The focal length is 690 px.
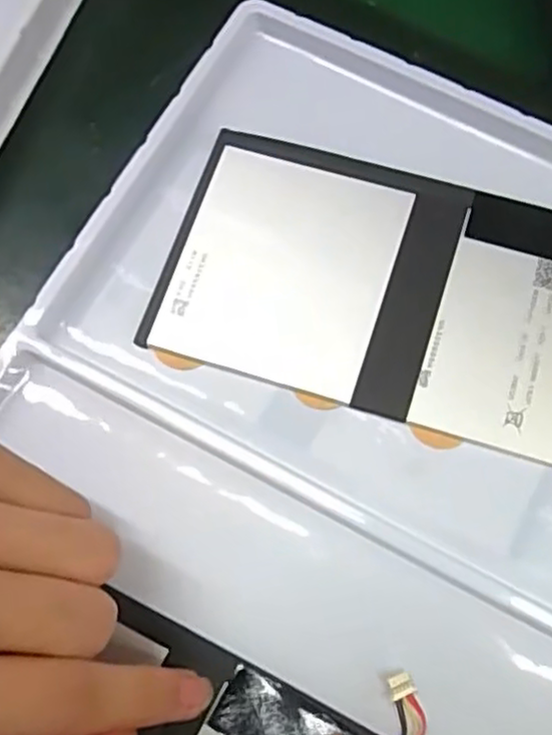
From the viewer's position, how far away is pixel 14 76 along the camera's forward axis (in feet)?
0.942

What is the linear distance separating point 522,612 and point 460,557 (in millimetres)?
25

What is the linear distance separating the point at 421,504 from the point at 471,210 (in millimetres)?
108

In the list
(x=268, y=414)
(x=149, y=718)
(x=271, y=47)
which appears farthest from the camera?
(x=271, y=47)

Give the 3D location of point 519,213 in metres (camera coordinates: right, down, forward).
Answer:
(0.091, -0.057, 0.246)

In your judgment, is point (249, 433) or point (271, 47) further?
point (271, 47)

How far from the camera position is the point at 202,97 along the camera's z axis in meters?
0.267

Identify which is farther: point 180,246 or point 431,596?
point 180,246

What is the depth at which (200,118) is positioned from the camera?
26.7cm

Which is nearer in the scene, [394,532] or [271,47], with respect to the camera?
[394,532]

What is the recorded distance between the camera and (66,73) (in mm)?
301

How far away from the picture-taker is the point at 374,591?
22.3cm

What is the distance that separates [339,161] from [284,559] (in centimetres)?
14.7

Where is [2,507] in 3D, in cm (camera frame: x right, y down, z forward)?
(-7.0, 3.6, 18.5)

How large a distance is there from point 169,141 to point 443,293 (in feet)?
0.384

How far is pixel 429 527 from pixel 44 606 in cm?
11.9

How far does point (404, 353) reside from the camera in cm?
23.2

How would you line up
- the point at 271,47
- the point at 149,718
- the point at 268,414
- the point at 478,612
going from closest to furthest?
the point at 149,718 < the point at 478,612 < the point at 268,414 < the point at 271,47

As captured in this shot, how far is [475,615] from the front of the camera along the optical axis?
0.700 ft

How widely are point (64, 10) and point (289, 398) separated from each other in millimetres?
193

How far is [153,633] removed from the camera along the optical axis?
218 mm

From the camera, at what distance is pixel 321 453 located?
0.234 m

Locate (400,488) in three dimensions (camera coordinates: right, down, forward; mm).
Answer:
(43, 41, 229)
